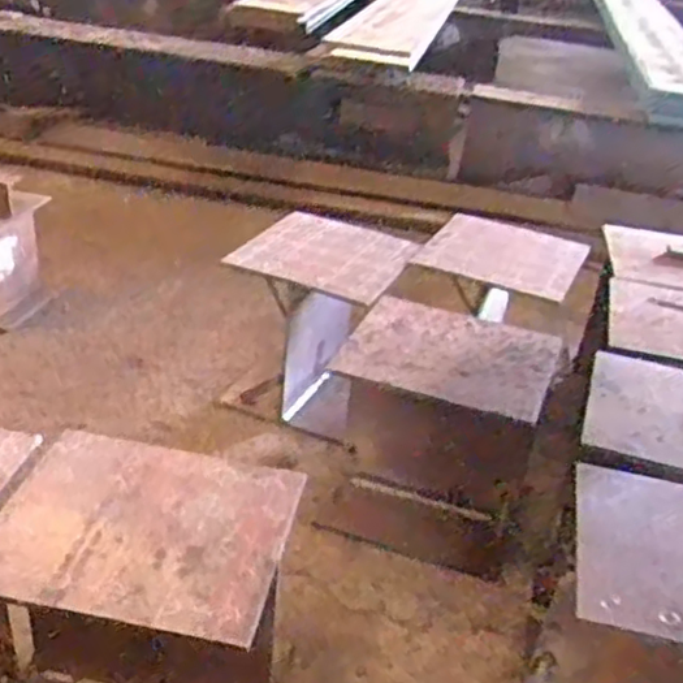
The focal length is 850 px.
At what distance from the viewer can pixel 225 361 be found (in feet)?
8.245

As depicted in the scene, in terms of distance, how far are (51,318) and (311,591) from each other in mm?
1292

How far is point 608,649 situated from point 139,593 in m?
0.903

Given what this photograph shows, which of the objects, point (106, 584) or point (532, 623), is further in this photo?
point (532, 623)

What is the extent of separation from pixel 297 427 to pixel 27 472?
104.1 cm

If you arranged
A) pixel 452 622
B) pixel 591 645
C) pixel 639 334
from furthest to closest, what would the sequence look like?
1. pixel 639 334
2. pixel 452 622
3. pixel 591 645

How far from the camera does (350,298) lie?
2020 millimetres

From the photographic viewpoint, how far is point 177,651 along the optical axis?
1440 mm

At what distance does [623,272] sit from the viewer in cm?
244.3

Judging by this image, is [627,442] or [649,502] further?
[627,442]

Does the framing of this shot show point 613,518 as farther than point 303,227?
No

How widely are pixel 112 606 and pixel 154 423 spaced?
112.0cm

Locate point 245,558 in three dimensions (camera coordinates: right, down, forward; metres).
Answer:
(-0.137, 0.309, 1.165)

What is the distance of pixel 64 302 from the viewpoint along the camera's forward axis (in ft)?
8.204

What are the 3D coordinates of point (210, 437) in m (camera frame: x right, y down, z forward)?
(-0.344, 0.255, 2.182)

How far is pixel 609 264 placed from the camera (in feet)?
8.140

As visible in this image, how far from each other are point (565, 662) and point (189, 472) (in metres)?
0.793

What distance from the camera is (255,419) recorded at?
221.0 centimetres

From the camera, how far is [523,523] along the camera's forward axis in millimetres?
1984

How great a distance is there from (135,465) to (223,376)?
1.115m

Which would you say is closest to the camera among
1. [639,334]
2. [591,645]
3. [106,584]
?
[106,584]

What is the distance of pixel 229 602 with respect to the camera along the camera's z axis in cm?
109.4

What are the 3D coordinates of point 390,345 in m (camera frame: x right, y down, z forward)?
(0.103, 0.015, 1.813)
